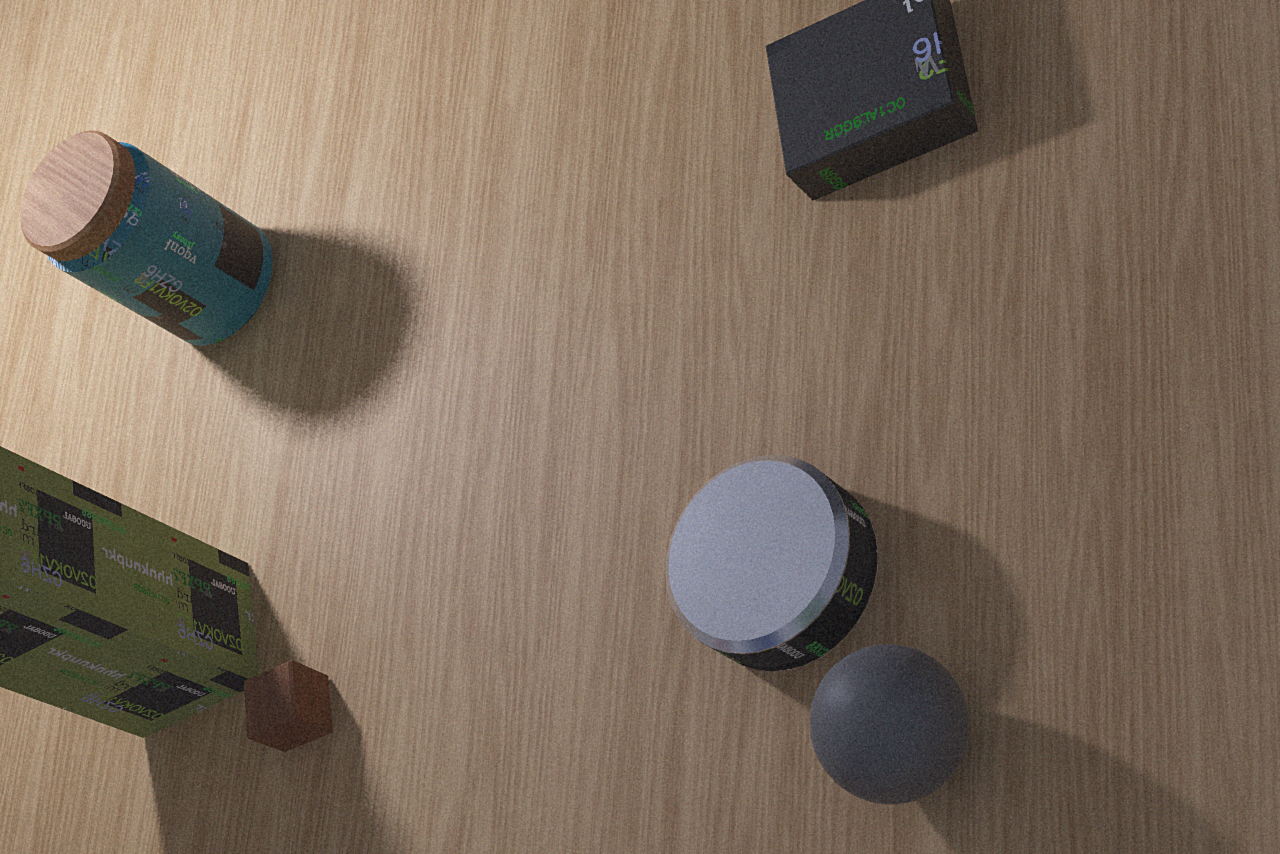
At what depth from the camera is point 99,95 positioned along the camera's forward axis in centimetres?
127.6

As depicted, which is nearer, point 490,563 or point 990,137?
point 990,137

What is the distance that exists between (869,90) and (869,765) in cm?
30.9

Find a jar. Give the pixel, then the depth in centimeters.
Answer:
[146, 238], 105.7 centimeters

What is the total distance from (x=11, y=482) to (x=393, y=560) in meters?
0.181

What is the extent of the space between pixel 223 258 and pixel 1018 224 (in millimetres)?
424

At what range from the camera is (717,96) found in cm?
101.2

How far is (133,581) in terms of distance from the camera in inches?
38.47

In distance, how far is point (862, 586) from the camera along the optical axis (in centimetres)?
85.5

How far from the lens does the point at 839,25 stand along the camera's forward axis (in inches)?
37.47

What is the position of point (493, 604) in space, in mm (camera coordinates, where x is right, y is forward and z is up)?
(-67, 970, -81)

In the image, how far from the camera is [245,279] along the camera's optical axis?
111.0 cm

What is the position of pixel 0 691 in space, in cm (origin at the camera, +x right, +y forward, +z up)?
(-33.8, 112.7, -14.0)

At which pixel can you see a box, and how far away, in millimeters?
[868,91], 929 millimeters

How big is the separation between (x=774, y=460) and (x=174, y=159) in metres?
0.496

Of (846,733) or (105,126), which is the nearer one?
(846,733)

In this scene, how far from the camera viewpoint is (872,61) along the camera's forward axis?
93.4 cm

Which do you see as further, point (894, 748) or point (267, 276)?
point (267, 276)

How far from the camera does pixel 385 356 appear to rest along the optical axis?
106.6 centimetres
